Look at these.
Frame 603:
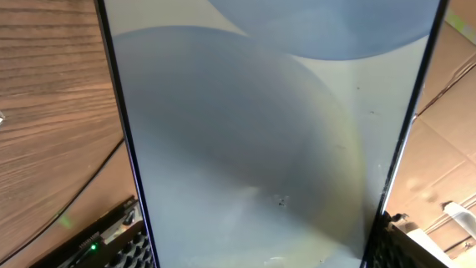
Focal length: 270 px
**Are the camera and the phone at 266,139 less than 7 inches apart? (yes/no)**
Yes

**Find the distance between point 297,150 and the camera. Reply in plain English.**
The camera depth at point 297,150 is 2.8 inches.

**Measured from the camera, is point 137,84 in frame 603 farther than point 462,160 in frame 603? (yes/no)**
No

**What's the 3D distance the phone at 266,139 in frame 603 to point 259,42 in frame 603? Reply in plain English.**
In the real scene, the phone at 266,139 in frame 603 and point 259,42 in frame 603 are separated by 0.9 inches, point to point.

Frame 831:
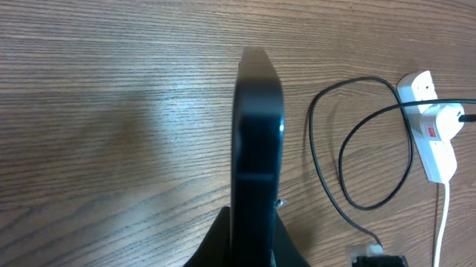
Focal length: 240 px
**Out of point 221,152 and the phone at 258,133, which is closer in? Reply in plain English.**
From the camera's viewpoint, the closer of point 221,152 and the phone at 258,133 is the phone at 258,133.

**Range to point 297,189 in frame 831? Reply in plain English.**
The distance from the camera to point 297,189 in frame 831 is 12.2 inches.

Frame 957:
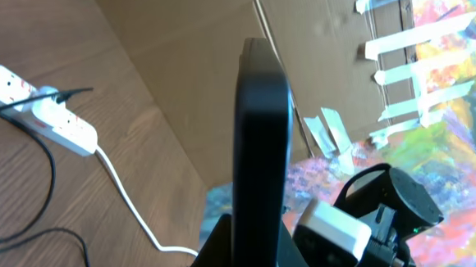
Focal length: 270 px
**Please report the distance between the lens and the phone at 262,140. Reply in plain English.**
Relative to the camera, the phone at 262,140 sits at a depth of 2.0 inches.

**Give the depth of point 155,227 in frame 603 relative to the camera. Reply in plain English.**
The camera is separated from point 155,227 in frame 603 by 3.3 inches.

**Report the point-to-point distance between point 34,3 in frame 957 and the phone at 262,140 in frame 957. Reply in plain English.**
The actual distance between point 34,3 in frame 957 and the phone at 262,140 in frame 957 is close to 28.0 inches.

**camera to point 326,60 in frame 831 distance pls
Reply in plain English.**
Point 326,60 in frame 831 has a depth from the camera of 12.8 inches.

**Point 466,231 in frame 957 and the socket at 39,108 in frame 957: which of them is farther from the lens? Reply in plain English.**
Of point 466,231 in frame 957 and the socket at 39,108 in frame 957, the camera is farther from point 466,231 in frame 957.

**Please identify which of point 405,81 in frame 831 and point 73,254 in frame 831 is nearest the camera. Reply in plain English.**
Of point 405,81 in frame 831 and point 73,254 in frame 831, nearest the camera position is point 73,254 in frame 831.

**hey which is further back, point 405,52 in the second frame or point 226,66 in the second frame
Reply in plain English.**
Of point 405,52 in the second frame and point 226,66 in the second frame, the one sitting further away is point 405,52 in the second frame.

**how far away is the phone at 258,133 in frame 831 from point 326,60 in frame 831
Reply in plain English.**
Point 326,60 in frame 831 and the phone at 258,133 in frame 831 sit about 12.3 inches from each other.

